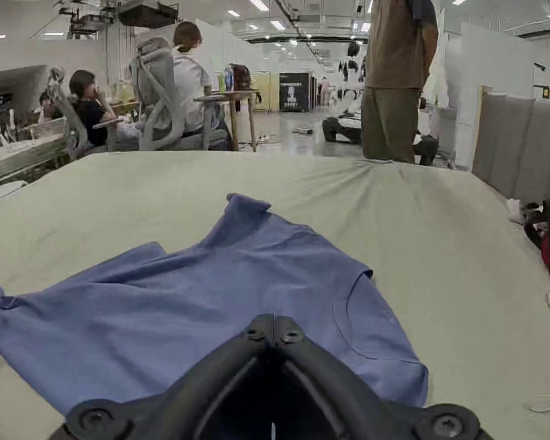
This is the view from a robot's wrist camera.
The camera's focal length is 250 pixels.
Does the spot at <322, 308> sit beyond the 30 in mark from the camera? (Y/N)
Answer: N.
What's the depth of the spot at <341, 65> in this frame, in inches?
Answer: 124.6 in.
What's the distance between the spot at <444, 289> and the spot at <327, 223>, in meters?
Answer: 0.262 m.
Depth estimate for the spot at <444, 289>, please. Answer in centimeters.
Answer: 32.4 cm.
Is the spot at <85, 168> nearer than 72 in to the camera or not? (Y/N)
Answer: Y.
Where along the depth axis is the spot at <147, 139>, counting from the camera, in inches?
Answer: 53.4 in.
